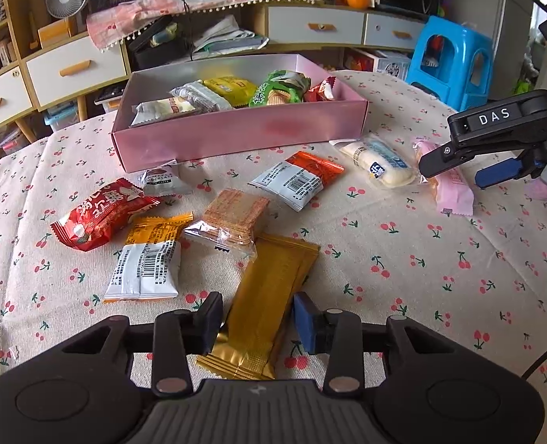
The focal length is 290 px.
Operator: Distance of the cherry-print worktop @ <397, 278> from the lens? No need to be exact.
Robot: Approx. 18 cm
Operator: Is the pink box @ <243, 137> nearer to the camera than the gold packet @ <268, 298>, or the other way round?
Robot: The gold packet
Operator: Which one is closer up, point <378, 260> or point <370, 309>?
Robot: Point <370, 309>
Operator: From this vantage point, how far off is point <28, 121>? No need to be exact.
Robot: Approx. 78 cm
